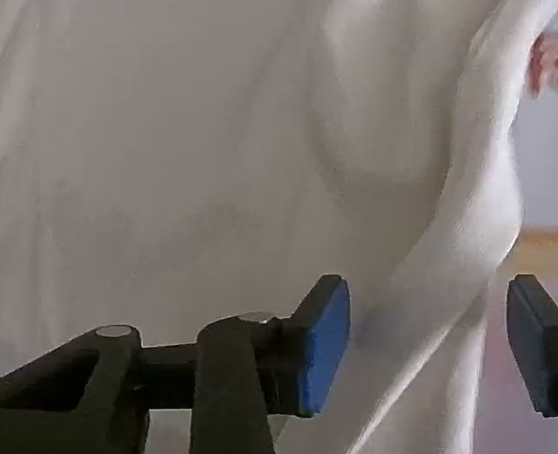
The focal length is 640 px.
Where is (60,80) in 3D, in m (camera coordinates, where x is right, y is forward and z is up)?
(-0.098, 0.272, 0.060)

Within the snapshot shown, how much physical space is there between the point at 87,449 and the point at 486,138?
12.9 cm

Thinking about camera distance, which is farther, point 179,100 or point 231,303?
point 179,100

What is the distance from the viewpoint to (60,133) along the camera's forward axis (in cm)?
25.9

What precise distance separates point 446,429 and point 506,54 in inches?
4.29

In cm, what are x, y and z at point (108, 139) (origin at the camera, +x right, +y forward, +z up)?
(-6.7, 24.8, 3.2)

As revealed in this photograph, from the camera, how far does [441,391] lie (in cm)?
14.2

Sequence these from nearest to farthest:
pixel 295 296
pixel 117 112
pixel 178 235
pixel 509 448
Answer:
pixel 509 448, pixel 295 296, pixel 178 235, pixel 117 112

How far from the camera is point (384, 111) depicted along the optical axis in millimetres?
203

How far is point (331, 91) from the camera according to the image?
213 mm

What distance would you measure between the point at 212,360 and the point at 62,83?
0.713ft

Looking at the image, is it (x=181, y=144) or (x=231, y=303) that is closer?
(x=231, y=303)

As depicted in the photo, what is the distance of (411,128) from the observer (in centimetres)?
19.7

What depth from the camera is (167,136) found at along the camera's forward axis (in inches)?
9.35

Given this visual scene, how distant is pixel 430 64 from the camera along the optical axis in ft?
0.656

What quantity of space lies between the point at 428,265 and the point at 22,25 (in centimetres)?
25.1

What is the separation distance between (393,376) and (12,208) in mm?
180

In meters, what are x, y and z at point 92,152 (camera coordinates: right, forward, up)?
(-0.074, 0.248, 0.027)

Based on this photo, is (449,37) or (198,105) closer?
(449,37)

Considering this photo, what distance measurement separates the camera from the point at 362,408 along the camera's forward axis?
141mm

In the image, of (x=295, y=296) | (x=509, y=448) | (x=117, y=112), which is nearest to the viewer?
(x=509, y=448)

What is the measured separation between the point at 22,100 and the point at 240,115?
11.6cm

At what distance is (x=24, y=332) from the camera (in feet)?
0.756
